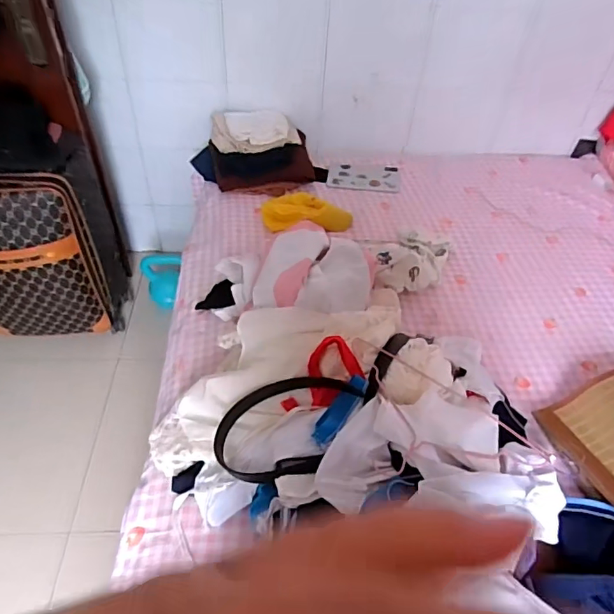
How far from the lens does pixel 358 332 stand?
0.94 metres

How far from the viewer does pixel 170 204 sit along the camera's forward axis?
1.92m

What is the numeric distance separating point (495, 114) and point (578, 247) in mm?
588

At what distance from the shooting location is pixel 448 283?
132.4cm

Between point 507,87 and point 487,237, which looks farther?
point 507,87

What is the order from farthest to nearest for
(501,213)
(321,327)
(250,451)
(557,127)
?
(557,127), (501,213), (321,327), (250,451)

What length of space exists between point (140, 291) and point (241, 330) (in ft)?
3.16

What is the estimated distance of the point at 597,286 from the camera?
1333 millimetres

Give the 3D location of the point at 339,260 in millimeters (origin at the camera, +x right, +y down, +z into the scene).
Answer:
(72, -101, 1077)

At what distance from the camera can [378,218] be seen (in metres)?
1.44

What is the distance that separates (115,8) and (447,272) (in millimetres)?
1200

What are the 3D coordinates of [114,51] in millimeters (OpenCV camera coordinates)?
(-584, -774, 1486)

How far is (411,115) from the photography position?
1691 mm

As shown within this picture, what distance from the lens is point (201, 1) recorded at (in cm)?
139.3

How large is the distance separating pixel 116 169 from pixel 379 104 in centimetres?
97.1

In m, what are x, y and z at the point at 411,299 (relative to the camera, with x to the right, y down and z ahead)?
(0.275, -0.021, 1.284)

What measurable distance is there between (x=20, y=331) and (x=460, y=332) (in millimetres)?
1356

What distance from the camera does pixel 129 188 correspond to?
1.86 metres

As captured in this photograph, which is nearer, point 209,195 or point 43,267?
point 43,267

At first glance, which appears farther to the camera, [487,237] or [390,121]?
[390,121]

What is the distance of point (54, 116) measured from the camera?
138.1 cm

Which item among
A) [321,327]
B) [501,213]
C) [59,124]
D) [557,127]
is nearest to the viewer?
[321,327]

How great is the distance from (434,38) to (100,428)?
5.312ft
